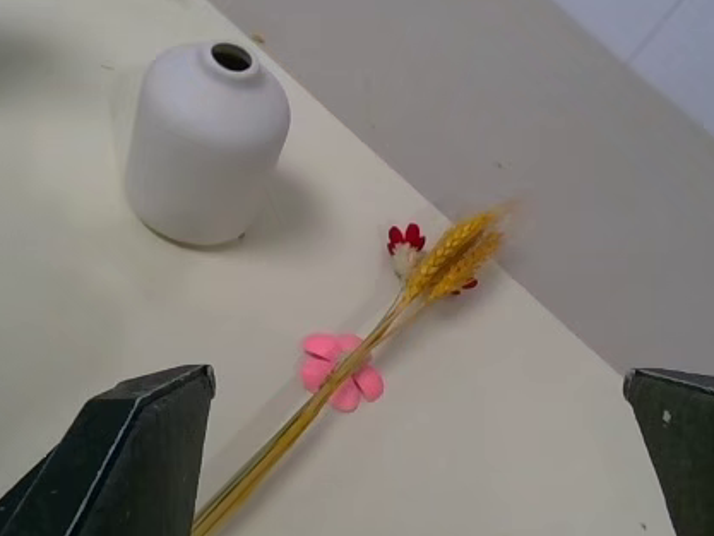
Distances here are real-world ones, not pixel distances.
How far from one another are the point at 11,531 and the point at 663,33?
2.513 feet

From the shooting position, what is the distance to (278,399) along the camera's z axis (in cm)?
32.0

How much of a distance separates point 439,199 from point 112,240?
217mm

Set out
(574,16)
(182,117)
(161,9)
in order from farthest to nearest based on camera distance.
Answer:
(574,16)
(161,9)
(182,117)

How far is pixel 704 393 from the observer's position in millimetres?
82

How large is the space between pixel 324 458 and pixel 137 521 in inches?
9.73

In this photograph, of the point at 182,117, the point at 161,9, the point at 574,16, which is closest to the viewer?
the point at 182,117

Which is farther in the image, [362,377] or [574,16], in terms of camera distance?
[574,16]

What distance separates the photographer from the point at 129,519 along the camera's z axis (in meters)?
0.07

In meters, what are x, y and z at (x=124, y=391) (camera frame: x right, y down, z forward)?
(-0.028, 0.015, 0.080)

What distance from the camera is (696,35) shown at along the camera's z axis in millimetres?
679

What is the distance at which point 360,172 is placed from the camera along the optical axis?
1.471ft

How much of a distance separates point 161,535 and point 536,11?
28.93 inches

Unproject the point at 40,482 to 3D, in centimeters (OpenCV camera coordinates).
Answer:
(-3.0, 2.1, 6.4)

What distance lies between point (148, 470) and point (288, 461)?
23.6 centimetres

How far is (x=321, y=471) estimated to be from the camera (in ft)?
1.00

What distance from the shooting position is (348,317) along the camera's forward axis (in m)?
0.37

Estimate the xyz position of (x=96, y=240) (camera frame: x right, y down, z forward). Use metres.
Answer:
(-0.128, -0.013, 0.339)

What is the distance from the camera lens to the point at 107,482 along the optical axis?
2.52 inches

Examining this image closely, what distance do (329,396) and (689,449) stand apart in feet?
0.82

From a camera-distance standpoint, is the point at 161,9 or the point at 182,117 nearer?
the point at 182,117

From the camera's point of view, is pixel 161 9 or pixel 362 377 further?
pixel 161 9

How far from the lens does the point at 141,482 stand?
72 millimetres
